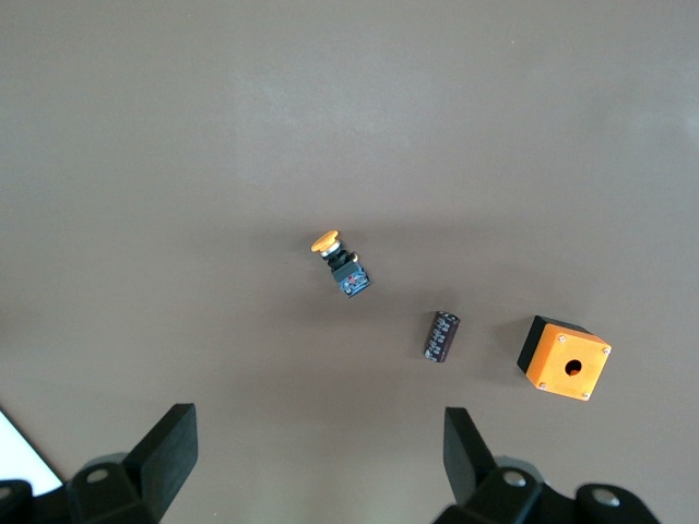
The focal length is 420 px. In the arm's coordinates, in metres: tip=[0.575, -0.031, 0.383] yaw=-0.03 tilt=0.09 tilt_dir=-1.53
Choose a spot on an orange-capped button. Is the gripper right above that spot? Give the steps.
Orange-capped button: at (342, 264)
Spot straight below the gripper: (338, 253)
Gap right in the image ≈ 0.004 m
Gap up in the image ≈ -0.014 m
Image right, in the arm's axes = (cos(yaw), sin(yaw)) = (cos(-0.03), sin(-0.03)) = (1.000, -0.030)
Image up, in the arm's axes = (-sin(yaw), cos(yaw)) = (0.030, 1.000)
Move = gap right * image right + gap up * image up = 0.004 * (1.000, -0.030) + (-0.014) * (0.030, 1.000) = (0.004, -0.014) m
Target = tip + move = (0.575, -0.031) + (0.004, -0.014) = (0.579, -0.045) m
Distance to move = sqrt(0.004^2 + (-0.014)^2) = 0.015 m
Lined up (within 0.02 m)? 0.015 < 0.02, so yes
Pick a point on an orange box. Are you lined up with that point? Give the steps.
Orange box: at (565, 358)
Spot straight below the gripper: (338, 253)
Gap right in the image ≈ 0.277 m
Gap up in the image ≈ -0.130 m
Image right, in the arm's axes = (cos(yaw), sin(yaw)) = (cos(-0.03), sin(-0.03)) = (1.000, -0.030)
Image up, in the arm's axes = (-sin(yaw), cos(yaw)) = (0.030, 1.000)
Move = gap right * image right + gap up * image up = 0.277 * (1.000, -0.030) + (-0.130) * (0.030, 1.000) = (0.273, -0.138) m
Target = tip + move = (0.575, -0.031) + (0.273, -0.138) = (0.848, -0.169) m
Distance to move = sqrt(0.273^2 + (-0.138)^2) = 0.306 m
Lined up (within 0.02 m)? 0.306 >= 0.02, so no
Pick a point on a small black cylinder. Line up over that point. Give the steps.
Small black cylinder: at (441, 335)
Spot straight below the gripper: (338, 253)
Gap right in the image ≈ 0.130 m
Gap up in the image ≈ -0.109 m
Image right, in the arm's axes = (cos(yaw), sin(yaw)) = (cos(-0.03), sin(-0.03)) = (1.000, -0.030)
Image up, in the arm's axes = (-sin(yaw), cos(yaw)) = (0.030, 1.000)
Move = gap right * image right + gap up * image up = 0.130 * (1.000, -0.030) + (-0.109) * (0.030, 1.000) = (0.127, -0.113) m
Target = tip + move = (0.575, -0.031) + (0.127, -0.113) = (0.702, -0.144) m
Distance to move = sqrt(0.127^2 + (-0.113)^2) = 0.170 m
Lined up before the move (within 0.02 m)? 0.170 >= 0.02, so no
